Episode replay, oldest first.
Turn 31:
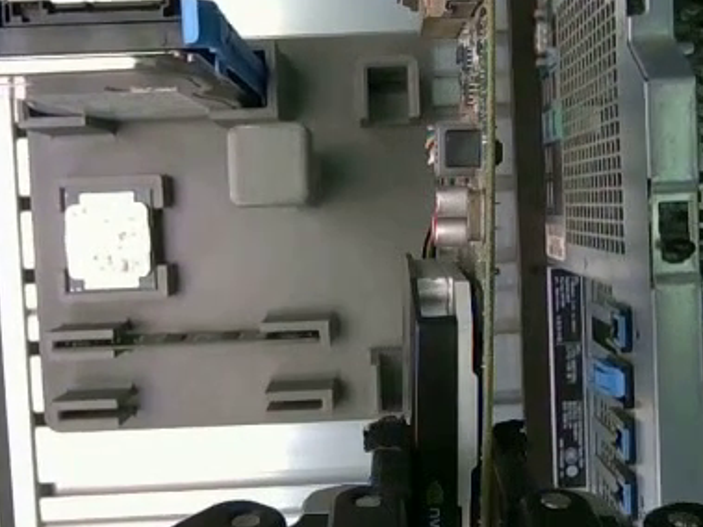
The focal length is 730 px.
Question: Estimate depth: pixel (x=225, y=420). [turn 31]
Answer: Approximately 16.2 inches

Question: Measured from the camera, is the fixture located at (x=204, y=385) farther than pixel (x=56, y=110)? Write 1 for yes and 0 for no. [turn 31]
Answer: 1

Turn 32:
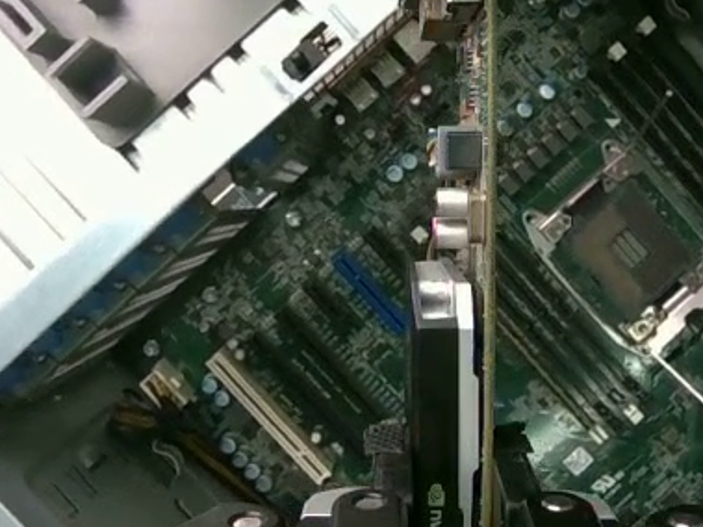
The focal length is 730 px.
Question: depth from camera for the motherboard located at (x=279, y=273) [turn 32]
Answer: Approximately 15.3 inches

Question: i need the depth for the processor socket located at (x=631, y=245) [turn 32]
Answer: Approximately 14.9 inches

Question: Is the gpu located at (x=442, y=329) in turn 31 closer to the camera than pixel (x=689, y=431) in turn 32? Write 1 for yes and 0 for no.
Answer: 1

